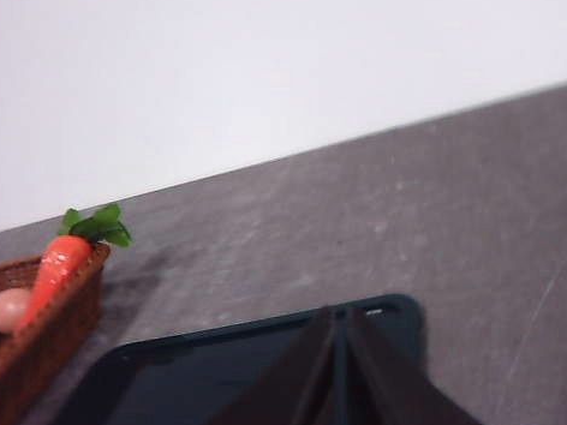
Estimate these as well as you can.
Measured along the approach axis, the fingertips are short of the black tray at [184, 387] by 7.9 inches.
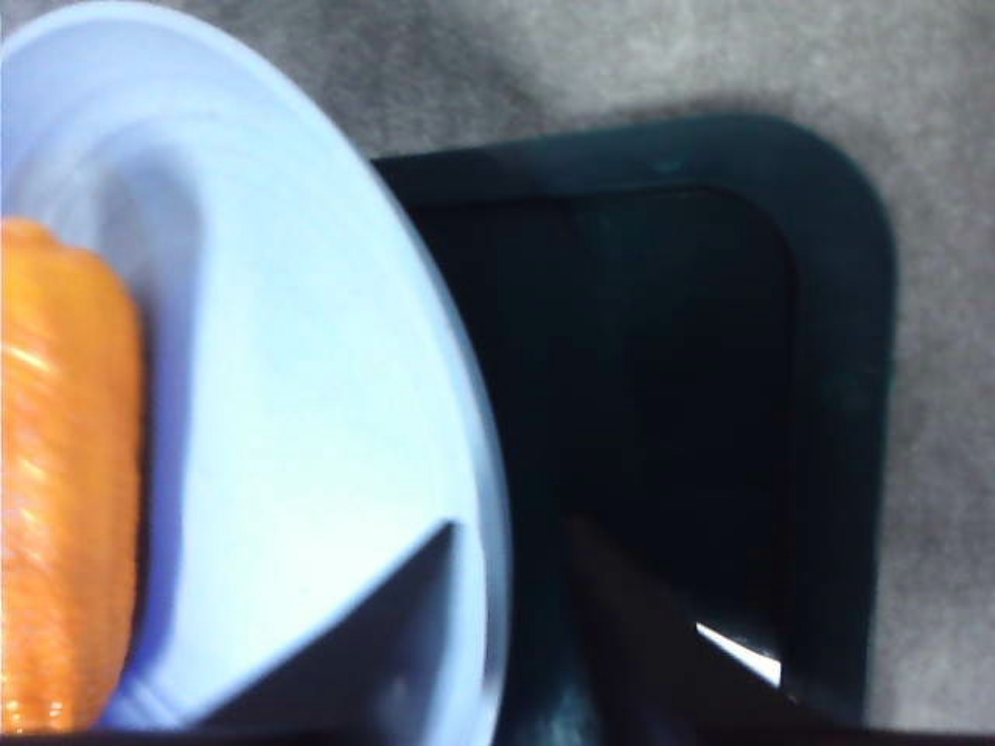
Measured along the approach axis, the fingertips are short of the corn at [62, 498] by 1.2 inches.
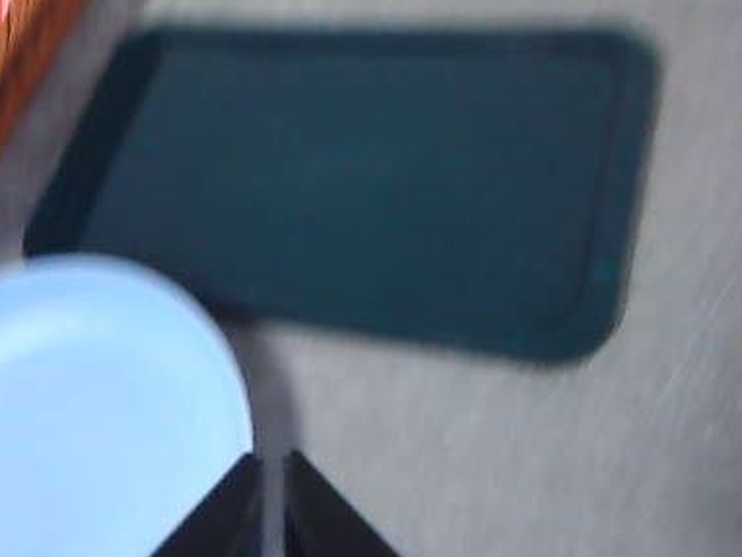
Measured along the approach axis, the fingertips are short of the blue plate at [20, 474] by 8.1 inches.
